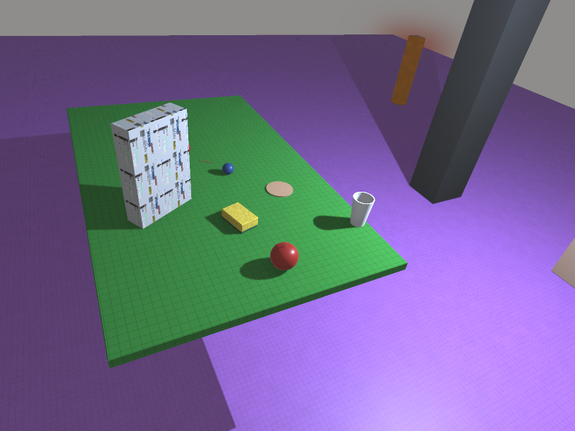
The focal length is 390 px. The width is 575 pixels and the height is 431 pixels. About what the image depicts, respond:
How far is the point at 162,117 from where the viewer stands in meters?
0.998

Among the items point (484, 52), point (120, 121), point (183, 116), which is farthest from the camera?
point (484, 52)

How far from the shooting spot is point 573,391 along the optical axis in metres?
1.526

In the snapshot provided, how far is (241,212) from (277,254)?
22.7 centimetres

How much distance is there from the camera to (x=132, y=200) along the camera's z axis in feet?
3.459

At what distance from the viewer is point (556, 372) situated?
1589 mm

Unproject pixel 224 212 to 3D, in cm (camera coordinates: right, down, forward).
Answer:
(-18.6, -1.0, 115.1)

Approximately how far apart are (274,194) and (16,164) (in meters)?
1.931

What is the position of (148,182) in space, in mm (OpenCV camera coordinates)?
(-372, -88, 1043)

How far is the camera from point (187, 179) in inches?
46.41

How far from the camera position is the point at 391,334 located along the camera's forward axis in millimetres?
1652

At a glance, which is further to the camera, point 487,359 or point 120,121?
point 487,359

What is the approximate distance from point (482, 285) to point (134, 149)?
5.759 feet

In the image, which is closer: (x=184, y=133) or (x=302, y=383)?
(x=184, y=133)

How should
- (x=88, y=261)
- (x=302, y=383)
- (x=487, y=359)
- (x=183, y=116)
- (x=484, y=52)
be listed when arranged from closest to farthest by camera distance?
(x=183, y=116) < (x=302, y=383) < (x=487, y=359) < (x=88, y=261) < (x=484, y=52)

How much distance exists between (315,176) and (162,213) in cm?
56.7

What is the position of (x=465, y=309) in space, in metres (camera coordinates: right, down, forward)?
(0.825, 0.438, 1.807)

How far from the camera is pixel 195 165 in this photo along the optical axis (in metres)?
1.399

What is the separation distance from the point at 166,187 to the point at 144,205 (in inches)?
3.30

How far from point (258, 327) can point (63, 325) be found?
0.758 meters

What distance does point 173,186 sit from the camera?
3.733 ft

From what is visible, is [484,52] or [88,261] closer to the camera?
[88,261]

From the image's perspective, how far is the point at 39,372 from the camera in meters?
1.362
